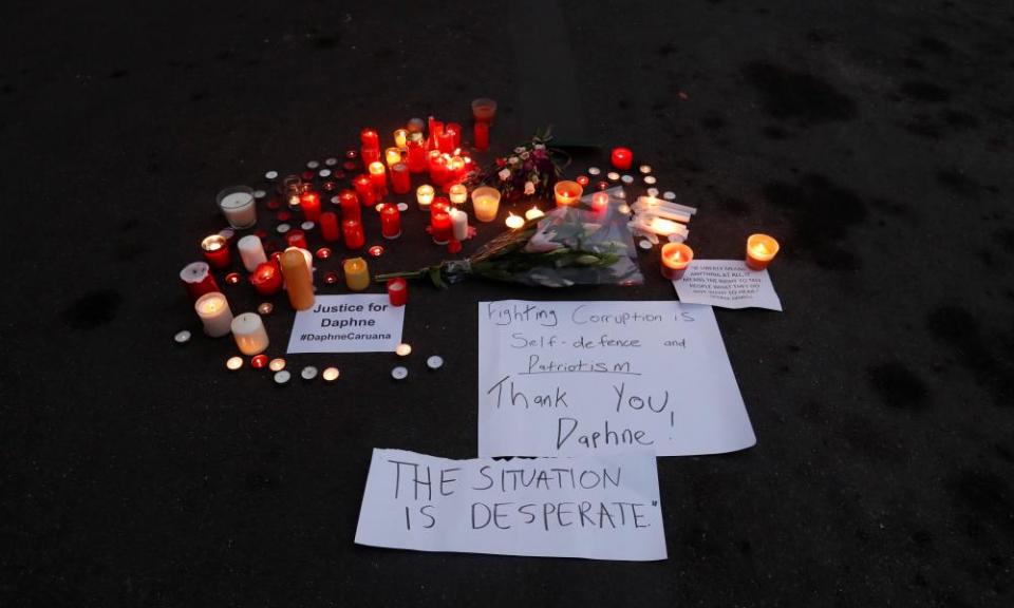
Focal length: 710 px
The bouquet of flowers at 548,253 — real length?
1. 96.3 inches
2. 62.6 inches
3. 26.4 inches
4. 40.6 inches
3. 26.4 inches
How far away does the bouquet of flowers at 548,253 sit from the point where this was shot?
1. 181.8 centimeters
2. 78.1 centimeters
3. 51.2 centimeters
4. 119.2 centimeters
1. 181.8 centimeters
